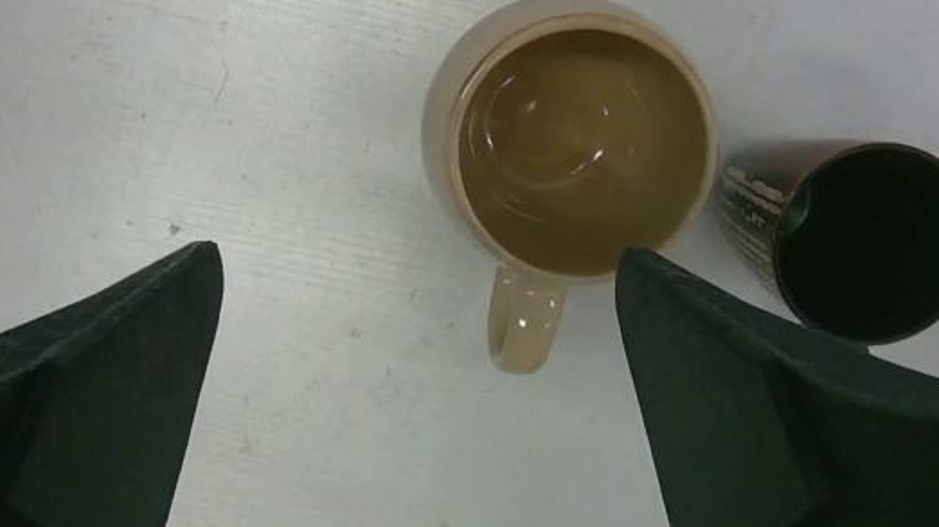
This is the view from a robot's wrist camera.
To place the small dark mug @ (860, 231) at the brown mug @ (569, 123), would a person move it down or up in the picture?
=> Up.
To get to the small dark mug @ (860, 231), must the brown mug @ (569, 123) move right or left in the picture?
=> Right.
